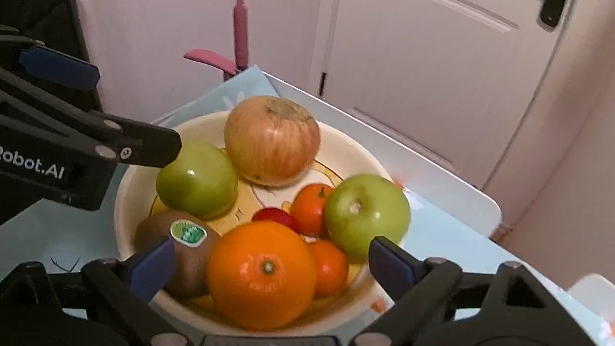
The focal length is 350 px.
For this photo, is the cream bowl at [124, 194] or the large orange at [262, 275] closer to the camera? The large orange.
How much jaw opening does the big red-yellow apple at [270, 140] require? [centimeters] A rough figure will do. Approximately 7 cm.
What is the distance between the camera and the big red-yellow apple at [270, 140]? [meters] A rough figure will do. Approximately 0.24 m.
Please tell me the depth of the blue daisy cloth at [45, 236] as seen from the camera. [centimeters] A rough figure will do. Approximately 22 cm.
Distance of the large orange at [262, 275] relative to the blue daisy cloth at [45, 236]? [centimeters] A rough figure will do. Approximately 18 cm.
